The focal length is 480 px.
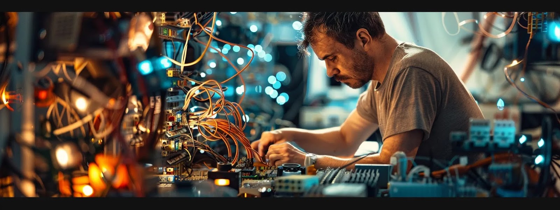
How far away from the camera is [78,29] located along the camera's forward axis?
5.64 feet

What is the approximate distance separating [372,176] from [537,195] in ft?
1.97

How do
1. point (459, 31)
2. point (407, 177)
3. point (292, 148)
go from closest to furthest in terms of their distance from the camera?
point (407, 177), point (292, 148), point (459, 31)

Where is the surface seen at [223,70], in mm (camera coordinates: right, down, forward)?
(-313, -188, 2666)

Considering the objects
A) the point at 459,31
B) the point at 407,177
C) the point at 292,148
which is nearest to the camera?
the point at 407,177

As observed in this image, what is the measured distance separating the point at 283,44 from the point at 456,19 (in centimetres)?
103

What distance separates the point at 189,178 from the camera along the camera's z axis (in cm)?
205

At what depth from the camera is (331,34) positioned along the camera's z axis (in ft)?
6.66

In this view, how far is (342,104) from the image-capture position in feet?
10.4

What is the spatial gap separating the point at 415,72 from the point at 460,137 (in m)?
0.29

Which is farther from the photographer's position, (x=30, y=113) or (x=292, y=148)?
(x=292, y=148)

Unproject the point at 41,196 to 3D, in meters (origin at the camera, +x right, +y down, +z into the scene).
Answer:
(-0.87, 0.34, 1.77)

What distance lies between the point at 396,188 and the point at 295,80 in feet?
5.50

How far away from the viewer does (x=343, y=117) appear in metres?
3.09

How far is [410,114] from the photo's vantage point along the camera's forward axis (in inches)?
69.3

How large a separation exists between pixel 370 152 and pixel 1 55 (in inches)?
69.7

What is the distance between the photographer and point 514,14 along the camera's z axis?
2.03 meters

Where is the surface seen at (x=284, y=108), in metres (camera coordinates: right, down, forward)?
(0.03, 0.02, 3.20)

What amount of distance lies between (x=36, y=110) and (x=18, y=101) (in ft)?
0.28

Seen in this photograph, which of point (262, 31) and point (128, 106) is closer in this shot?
point (128, 106)

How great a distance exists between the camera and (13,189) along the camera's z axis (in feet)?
5.82

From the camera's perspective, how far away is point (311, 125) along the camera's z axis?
3135 millimetres
